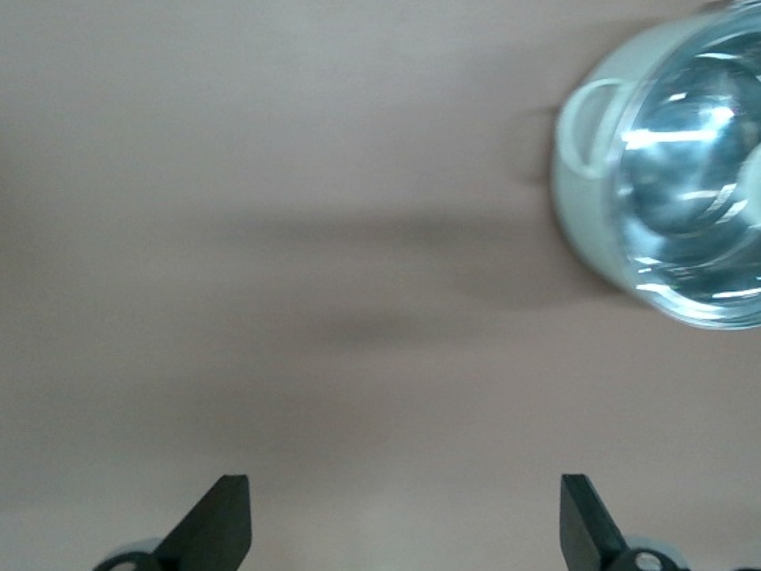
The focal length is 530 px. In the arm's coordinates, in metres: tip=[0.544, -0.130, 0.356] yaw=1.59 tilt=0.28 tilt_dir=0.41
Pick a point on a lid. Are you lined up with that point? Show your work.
Lid: at (754, 93)
Going straight down, the gripper lands at: (386, 225)
Error right in the picture ≈ 0.312 m
Error up in the picture ≈ 0.115 m
Picture right, in the arm's axes = (cos(yaw), sin(yaw)) = (cos(1.59), sin(1.59)) = (-0.019, 1.000)
Picture up, in the arm's axes = (-sin(yaw), cos(yaw)) = (-1.000, -0.019)
Move = error right × picture right + error up × picture up = 0.312 × (-0.019, 1.000) + 0.115 × (-1.000, -0.019) = (-0.121, 0.310) m
Goal = tip + move = (0.544, -0.130) + (-0.121, 0.310) = (0.423, 0.180) m
Length of the move = √((-0.121)² + 0.310²) = 0.333 m
Lined up (within 0.02 m)? 0.333 ≥ 0.02, so no
